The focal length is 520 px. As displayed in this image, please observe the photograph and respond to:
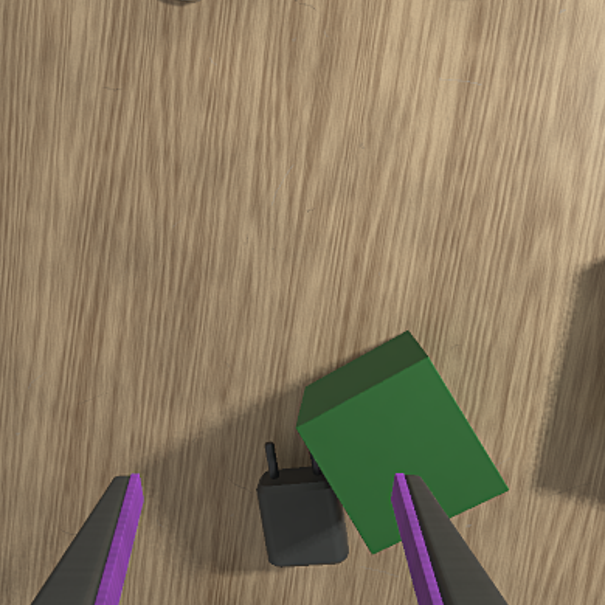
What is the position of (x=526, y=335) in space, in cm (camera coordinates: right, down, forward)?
(9.2, 1.3, 22.3)

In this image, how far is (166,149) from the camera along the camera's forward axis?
224 mm

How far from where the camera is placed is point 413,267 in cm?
22.3

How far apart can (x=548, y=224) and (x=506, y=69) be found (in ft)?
0.21

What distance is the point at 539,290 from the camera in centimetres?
22.1

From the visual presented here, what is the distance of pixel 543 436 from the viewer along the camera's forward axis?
22.8cm

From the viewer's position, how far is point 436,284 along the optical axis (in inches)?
8.79

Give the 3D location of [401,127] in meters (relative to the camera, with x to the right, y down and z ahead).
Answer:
(0.040, -0.073, 0.216)

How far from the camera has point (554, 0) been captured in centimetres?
20.7

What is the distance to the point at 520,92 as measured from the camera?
0.21 m

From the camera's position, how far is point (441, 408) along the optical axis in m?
0.18

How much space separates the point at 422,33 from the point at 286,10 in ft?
0.19
